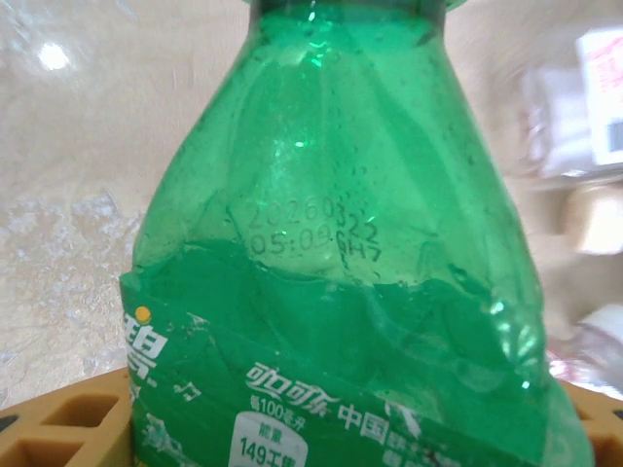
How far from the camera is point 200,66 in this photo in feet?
0.621

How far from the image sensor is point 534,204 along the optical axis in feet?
0.633

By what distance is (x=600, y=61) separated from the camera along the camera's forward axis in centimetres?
14.4

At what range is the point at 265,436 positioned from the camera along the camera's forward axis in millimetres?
51

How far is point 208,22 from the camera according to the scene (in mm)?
188

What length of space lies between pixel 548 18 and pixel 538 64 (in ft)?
0.163

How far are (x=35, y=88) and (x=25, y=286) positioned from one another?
0.335ft

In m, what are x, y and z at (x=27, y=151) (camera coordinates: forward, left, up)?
(0.192, 0.143, 0.041)

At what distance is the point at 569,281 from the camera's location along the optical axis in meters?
0.195

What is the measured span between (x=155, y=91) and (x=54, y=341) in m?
0.141

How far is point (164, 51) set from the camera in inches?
7.43

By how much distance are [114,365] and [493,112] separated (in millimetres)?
236

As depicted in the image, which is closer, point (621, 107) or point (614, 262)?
point (621, 107)

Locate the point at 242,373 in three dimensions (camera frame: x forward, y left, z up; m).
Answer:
(0.053, 0.009, -0.020)

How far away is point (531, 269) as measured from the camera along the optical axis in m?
0.194

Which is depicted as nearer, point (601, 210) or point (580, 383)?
point (601, 210)

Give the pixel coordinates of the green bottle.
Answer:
(341, 292)
